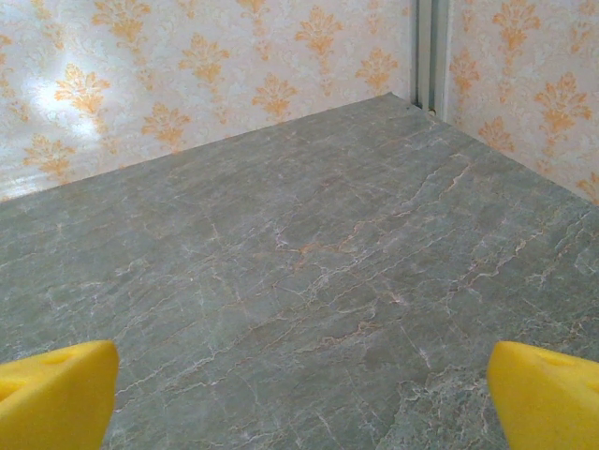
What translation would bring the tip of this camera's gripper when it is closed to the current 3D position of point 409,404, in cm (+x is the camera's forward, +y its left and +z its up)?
(8.1, -5.1, -5.2)

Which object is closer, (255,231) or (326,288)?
(326,288)

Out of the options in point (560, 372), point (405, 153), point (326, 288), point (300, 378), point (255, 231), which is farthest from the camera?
point (405, 153)

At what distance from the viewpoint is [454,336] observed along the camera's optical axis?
0.654 feet

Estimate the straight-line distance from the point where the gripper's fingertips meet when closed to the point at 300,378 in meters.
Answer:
0.112

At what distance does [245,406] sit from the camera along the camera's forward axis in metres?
0.188

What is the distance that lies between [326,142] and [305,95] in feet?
0.332

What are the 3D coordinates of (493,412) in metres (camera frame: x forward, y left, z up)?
(0.166, -0.087, -0.087)

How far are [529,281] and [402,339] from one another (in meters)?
0.088

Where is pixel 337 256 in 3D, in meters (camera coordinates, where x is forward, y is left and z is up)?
(0.265, -0.025, -0.025)

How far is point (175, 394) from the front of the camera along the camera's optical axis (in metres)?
0.199

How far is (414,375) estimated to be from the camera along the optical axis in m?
0.185

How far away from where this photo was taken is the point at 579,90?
305 mm

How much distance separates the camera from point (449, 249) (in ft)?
0.826

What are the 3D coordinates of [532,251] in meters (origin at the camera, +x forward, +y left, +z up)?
(0.238, -0.150, -0.019)

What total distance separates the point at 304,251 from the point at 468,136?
226 mm

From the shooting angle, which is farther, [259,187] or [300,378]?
[259,187]

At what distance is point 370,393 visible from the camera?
0.598ft

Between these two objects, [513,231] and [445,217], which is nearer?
[513,231]

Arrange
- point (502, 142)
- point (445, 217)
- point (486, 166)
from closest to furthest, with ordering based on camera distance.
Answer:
point (445, 217) < point (486, 166) < point (502, 142)

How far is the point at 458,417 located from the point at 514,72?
34.5 centimetres

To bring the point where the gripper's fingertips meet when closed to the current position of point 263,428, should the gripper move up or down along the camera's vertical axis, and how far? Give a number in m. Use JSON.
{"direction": "down", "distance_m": 0.065}

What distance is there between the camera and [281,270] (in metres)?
0.263

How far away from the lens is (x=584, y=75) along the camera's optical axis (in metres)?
0.297

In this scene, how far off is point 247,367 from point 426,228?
0.161 metres

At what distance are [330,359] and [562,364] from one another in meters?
0.138

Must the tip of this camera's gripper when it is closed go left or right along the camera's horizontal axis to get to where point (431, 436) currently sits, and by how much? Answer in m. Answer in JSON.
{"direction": "right", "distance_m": 0.057}
